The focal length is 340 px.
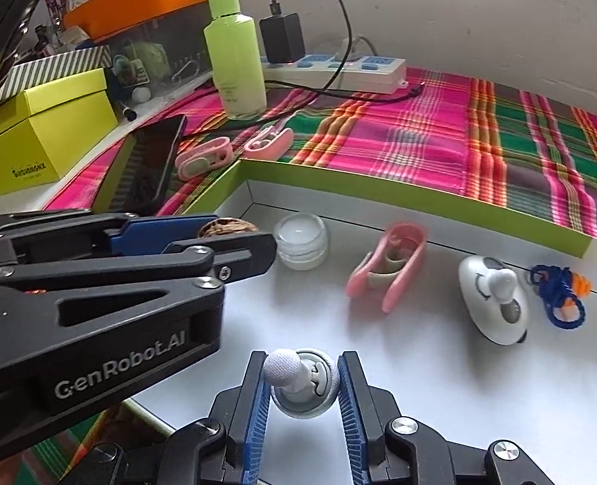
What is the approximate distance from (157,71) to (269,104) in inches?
10.34

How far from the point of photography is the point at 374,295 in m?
0.158

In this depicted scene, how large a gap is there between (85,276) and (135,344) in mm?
27

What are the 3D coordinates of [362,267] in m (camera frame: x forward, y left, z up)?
(0.150, -0.029, -0.011)

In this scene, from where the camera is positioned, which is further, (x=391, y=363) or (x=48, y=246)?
(x=391, y=363)

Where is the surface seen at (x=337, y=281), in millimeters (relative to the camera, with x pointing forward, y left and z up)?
(168, -19, -19)

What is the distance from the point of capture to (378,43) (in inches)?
18.54

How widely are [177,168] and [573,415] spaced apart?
30.7 cm

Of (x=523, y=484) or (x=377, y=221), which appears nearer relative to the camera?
(x=523, y=484)

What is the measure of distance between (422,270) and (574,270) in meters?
0.087

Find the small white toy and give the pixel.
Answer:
(302, 382)

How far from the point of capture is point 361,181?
17.1 centimetres

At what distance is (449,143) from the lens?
25.2 centimetres

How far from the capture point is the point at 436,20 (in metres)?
0.402

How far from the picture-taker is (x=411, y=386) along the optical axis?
0.405ft

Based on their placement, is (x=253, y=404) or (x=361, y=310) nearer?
(x=253, y=404)

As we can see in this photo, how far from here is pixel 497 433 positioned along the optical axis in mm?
101

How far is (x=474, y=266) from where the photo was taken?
0.134 meters
